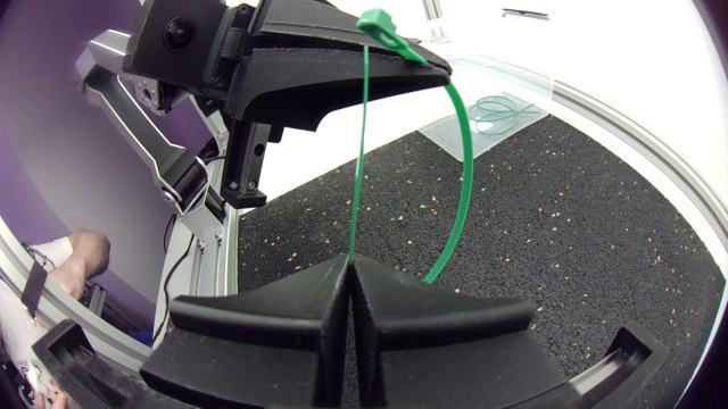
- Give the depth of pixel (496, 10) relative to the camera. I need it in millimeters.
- 353 mm
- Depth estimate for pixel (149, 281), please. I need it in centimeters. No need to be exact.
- 104 cm
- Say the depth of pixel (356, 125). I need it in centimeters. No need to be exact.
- 55 cm
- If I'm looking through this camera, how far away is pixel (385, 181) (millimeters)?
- 377 mm
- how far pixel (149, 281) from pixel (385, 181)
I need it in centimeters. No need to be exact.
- 144 cm
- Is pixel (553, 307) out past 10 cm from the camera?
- Yep
